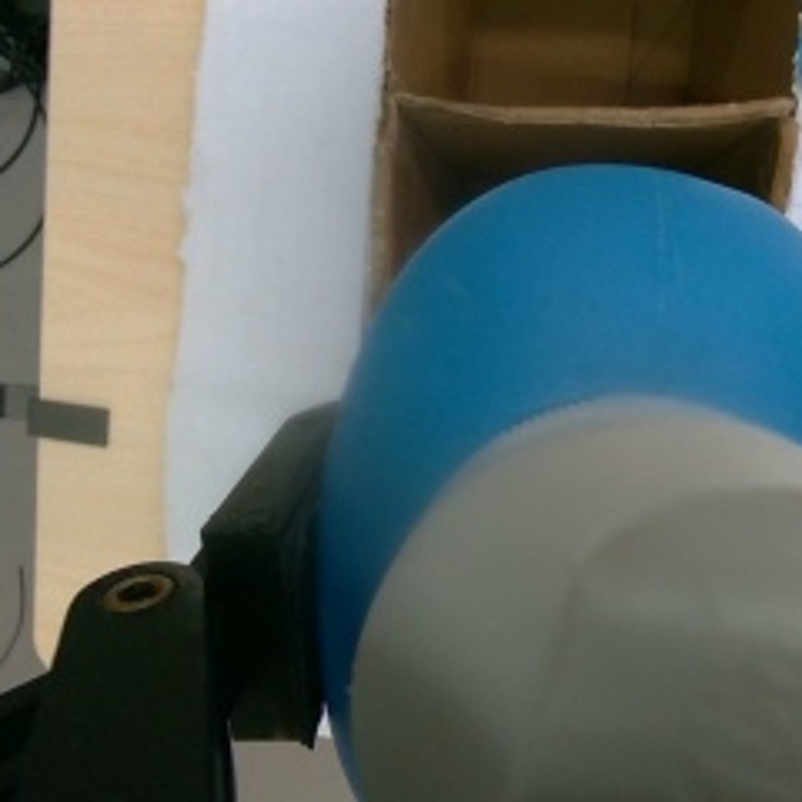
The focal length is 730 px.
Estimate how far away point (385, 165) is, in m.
0.177
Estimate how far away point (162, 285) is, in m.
0.374
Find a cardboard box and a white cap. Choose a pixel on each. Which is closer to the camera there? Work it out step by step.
Cardboard box: at (532, 85), depth ≈ 32.1 cm
White cap: at (666, 626), depth ≈ 5.7 cm
Depths: 5.7 < 32.1
Closer: white cap
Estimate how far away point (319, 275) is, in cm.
35.2
